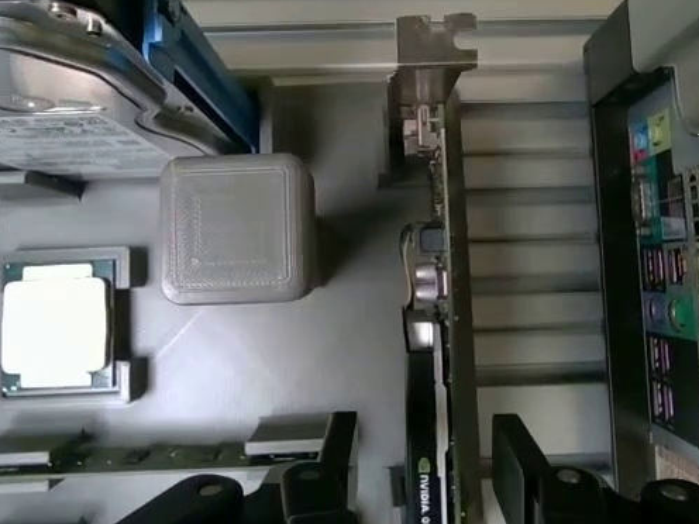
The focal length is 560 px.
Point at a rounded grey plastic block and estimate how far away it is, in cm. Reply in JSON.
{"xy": [237, 228], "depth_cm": 10.4}
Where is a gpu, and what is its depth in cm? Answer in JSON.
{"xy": [448, 296], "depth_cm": 16.5}
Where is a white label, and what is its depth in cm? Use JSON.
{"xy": [50, 140], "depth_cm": 17.1}
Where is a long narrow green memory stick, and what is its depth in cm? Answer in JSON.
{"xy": [116, 455], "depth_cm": 22.4}
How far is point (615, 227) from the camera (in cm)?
23.4
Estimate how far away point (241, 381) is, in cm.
23.7
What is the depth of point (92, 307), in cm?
22.5
